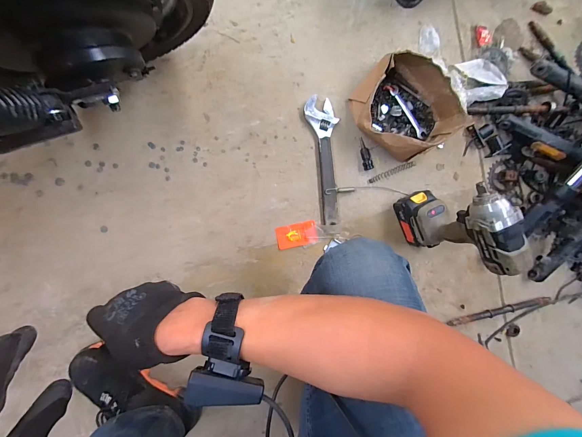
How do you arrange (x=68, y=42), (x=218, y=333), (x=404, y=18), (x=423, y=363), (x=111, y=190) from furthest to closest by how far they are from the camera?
(x=404, y=18)
(x=111, y=190)
(x=68, y=42)
(x=218, y=333)
(x=423, y=363)

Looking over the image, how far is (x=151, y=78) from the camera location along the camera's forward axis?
53.7 centimetres

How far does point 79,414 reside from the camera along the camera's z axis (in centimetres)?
58.1

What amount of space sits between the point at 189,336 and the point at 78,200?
0.462 metres

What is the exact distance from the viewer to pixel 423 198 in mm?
584

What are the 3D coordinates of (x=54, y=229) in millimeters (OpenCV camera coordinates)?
(-468, 22, 538)

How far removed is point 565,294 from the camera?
72.2cm

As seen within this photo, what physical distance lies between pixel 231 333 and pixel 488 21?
872 millimetres

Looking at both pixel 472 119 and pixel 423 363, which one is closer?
pixel 423 363

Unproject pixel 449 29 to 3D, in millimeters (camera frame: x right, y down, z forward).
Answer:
(370, -441, 633)

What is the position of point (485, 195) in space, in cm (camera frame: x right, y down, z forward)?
(29.6, -3.5, 41.3)

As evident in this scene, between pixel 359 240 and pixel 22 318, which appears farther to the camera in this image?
pixel 22 318

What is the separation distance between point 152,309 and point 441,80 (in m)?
0.650

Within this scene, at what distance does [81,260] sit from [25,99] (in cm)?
36.1

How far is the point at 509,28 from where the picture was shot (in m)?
0.662

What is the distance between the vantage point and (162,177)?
0.559 m

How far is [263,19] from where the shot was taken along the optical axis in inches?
22.45

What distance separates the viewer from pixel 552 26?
26.39 inches

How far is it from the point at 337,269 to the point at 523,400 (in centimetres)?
17.0

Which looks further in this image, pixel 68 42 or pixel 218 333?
pixel 68 42

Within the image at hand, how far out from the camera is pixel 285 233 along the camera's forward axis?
0.604 meters

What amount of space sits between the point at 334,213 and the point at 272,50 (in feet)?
1.220

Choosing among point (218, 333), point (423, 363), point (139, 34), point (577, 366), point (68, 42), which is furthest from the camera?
point (577, 366)
